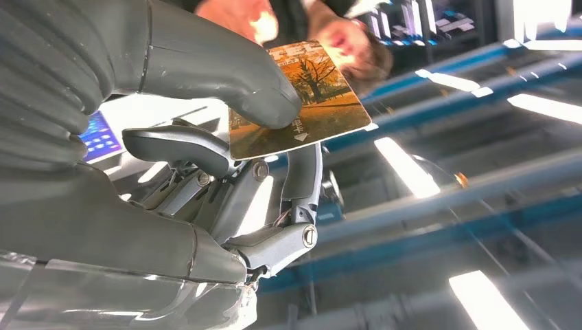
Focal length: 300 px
What is the distance between the camera and the spot at pixel column 493, row 226?
Options: 18.6 feet | 3.9 feet | 11.0 feet | 6.5 feet
Answer: 6.5 feet
What's the distance from my viewpoint to the spot at pixel column 554, row 210?
Options: 2.9 feet | 6.2 feet
Answer: 6.2 feet
Need depth of the spot at pixel column 451, row 230 from the camera.
Options: 3.8 feet | 21.0 feet | 11.9 feet | 6.7 feet
Answer: 6.7 feet
Depth to the spot at pixel column 574, row 211, please.
Options: 6.2 feet | 20.8 feet | 3.4 feet | 11.3 feet
Answer: 6.2 feet
does the spot at pixel column 435, row 241 sit further than 10 feet away from the lens
Options: No | Yes
Answer: No
distance from camera to the spot at pixel column 403, row 243?
Options: 7.0 feet | 3.8 feet | 2.1 feet
Answer: 7.0 feet
Find the real distance, not the image one, between the spot at pixel column 493, row 226 and the spot at pixel column 403, row 243.
Options: 4.3 feet | 2.0 feet
Answer: 2.0 feet
